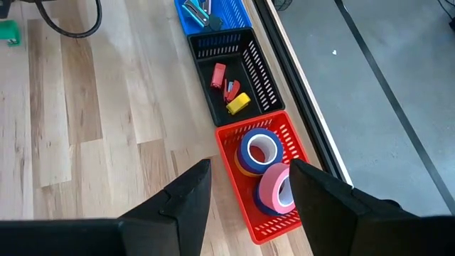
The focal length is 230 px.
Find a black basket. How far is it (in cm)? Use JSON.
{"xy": [228, 47], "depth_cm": 40.4}
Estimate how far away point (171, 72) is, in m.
0.393
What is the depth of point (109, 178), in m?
0.316
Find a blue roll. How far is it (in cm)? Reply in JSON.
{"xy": [259, 138], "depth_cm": 32.8}
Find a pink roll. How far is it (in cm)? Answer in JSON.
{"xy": [277, 199], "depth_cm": 28.6}
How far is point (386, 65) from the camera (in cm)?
175.3
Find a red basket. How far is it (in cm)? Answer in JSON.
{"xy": [267, 227], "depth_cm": 31.0}
